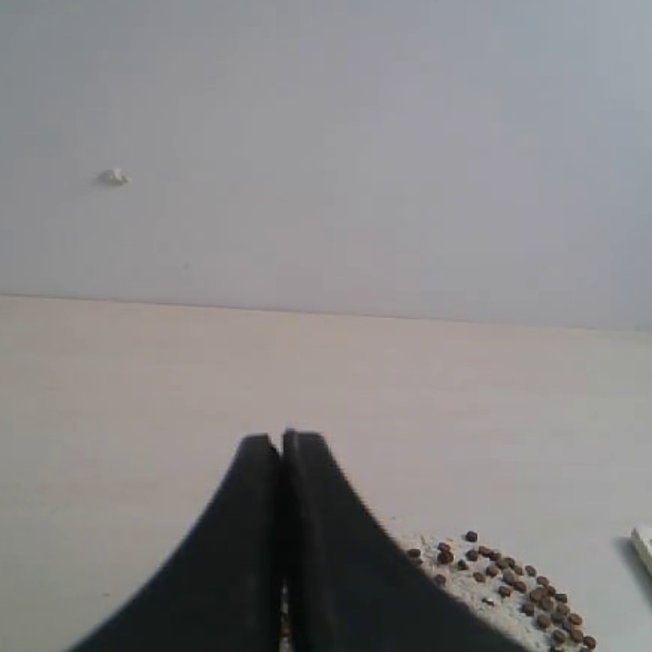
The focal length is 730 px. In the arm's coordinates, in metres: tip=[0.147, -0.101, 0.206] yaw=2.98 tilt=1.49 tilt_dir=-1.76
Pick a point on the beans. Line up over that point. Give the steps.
Beans: at (513, 579)
Spot straight below the gripper: below the picture
Error right in the picture: about 0.227 m
Error up in the picture: about 0.257 m
Picture right, in the arm's axes = (cos(yaw), sin(yaw)) = (cos(2.98), sin(2.98)) = (-0.987, 0.161)
Picture up, in the arm's axes = (-sin(yaw), cos(yaw)) = (-0.161, -0.987)
Move = error right * picture right + error up * picture up = 0.227 * (-0.987, 0.161) + 0.257 * (-0.161, -0.987) = (-0.265, -0.217) m
Target = tip + move = (0.147, -0.101) + (-0.265, -0.217) = (-0.118, -0.318) m
Length of the move = sqrt((-0.265)^2 + (-0.217)^2) = 0.343 m
Lined up before the move (within 0.02 m)? 0.343 >= 0.02, so no
